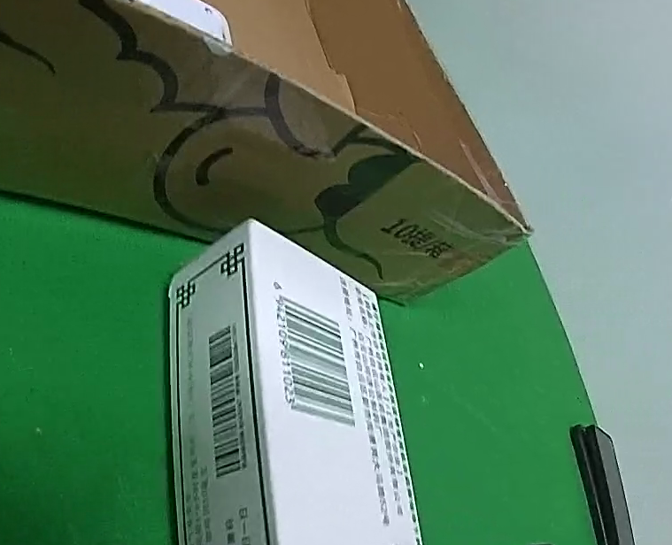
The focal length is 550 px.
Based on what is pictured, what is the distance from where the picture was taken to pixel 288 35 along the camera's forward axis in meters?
0.397

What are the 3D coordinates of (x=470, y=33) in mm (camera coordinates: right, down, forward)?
(241, -451, 922)

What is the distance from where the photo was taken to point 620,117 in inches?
28.60

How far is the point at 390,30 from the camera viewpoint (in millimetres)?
425

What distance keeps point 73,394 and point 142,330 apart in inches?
1.33

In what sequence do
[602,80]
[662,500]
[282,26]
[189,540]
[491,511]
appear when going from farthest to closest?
[602,80], [662,500], [282,26], [491,511], [189,540]

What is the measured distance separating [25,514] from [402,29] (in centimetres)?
42.6

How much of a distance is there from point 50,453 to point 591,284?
0.729m

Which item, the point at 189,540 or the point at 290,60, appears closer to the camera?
the point at 189,540

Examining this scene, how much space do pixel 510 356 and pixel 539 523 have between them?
0.496 feet

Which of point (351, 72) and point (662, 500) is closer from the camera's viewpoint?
point (351, 72)

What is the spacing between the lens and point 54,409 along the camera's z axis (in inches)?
5.00

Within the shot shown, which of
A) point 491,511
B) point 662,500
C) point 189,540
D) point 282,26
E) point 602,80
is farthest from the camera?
point 602,80

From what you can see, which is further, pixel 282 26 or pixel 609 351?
pixel 609 351

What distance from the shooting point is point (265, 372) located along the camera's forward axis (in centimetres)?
14.1

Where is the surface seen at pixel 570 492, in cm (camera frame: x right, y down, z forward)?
(22.1, 19.4, 44.5)

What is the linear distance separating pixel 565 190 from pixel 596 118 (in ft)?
0.427

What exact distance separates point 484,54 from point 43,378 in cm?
93.7

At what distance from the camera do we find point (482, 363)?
39.9 centimetres

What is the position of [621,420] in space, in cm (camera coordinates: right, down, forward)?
(38.3, 17.9, 64.1)

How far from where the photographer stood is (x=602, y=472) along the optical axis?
0.489 meters

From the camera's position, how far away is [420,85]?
397 mm

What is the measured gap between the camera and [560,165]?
0.774m
